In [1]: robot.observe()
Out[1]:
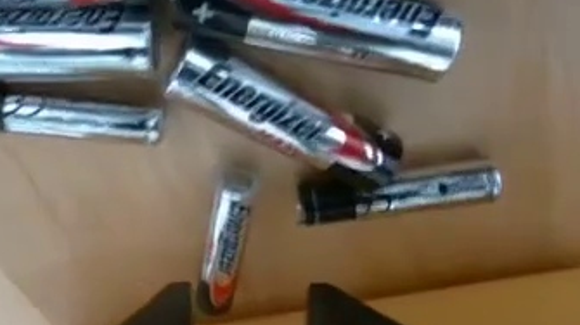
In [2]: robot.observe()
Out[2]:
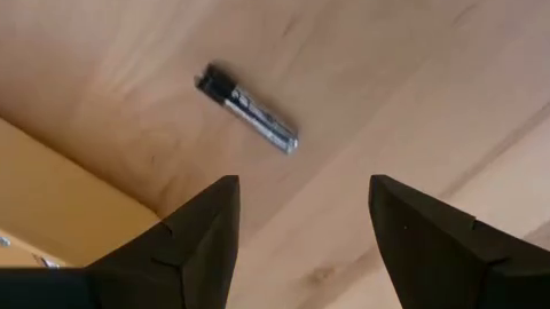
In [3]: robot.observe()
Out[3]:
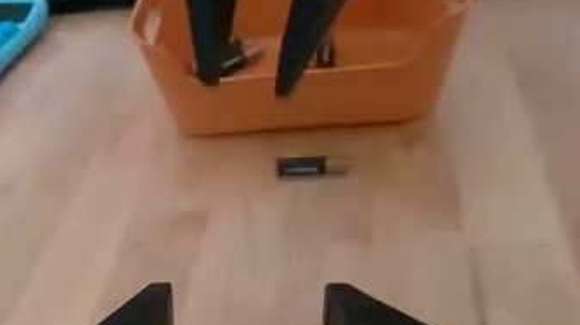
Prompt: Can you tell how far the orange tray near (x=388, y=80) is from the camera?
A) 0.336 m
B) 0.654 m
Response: A

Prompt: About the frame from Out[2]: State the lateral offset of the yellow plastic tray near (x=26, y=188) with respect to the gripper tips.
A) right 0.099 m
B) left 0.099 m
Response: B

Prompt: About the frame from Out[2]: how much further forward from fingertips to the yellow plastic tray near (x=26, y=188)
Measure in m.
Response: 0.022 m

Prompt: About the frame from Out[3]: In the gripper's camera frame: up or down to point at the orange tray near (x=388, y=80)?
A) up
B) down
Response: A

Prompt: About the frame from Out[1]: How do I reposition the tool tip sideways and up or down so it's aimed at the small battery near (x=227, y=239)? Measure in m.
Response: left 0.006 m / up 0.001 m

